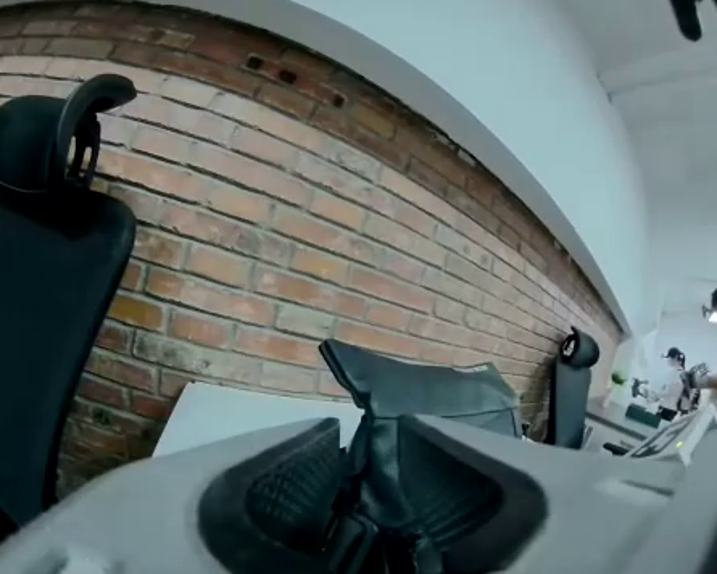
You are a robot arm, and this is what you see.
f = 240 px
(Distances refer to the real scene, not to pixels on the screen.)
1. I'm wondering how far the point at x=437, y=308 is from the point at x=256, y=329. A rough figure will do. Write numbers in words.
four hundred twenty-one millimetres
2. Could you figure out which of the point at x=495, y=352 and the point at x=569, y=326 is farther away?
the point at x=569, y=326
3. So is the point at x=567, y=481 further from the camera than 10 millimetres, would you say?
yes
